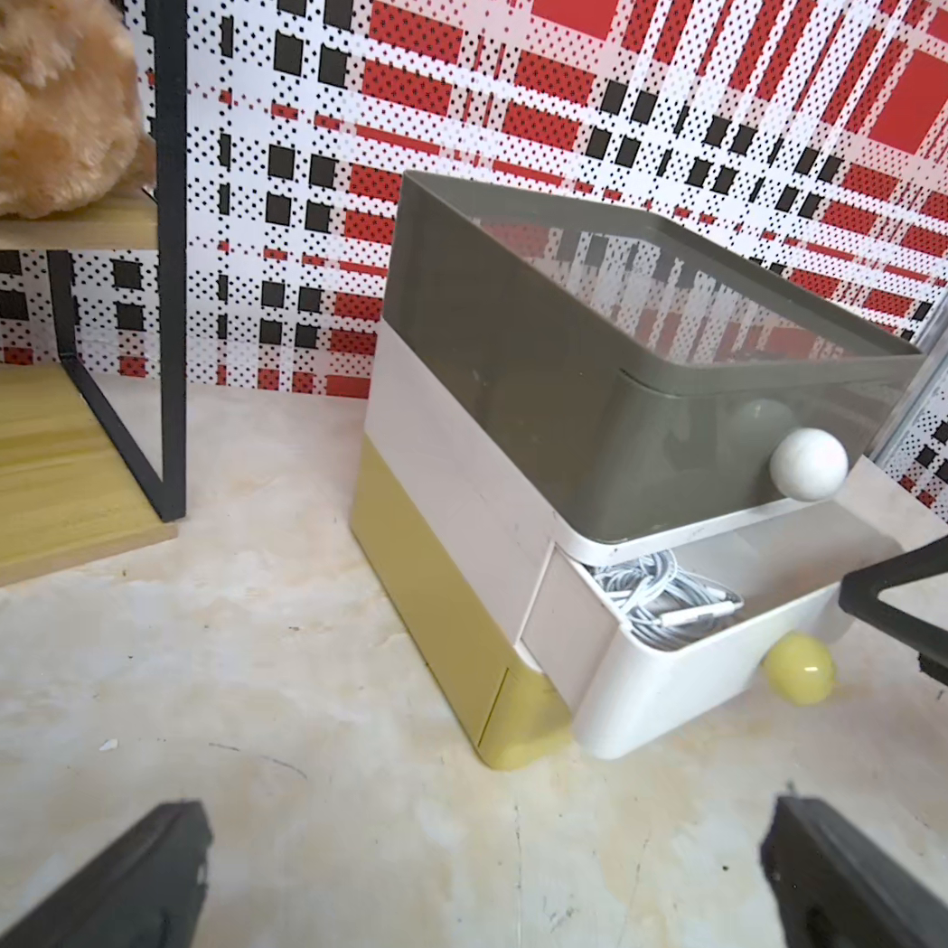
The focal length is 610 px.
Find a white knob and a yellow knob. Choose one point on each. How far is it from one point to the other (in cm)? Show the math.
White knob: at (811, 461), depth ≈ 24.5 cm
Yellow knob: at (798, 664), depth ≈ 26.2 cm
Difference across the image ≈ 8.1 cm
Depth difference = 26.2 - 24.5 = 1.7 cm
Distance = sqrt(difference across the image^2 + depth difference^2) = sqrt(8.1^2 + 1.7^2) = 8.3 cm
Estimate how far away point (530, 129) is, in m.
0.506
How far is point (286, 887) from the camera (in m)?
0.246
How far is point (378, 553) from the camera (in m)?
0.384
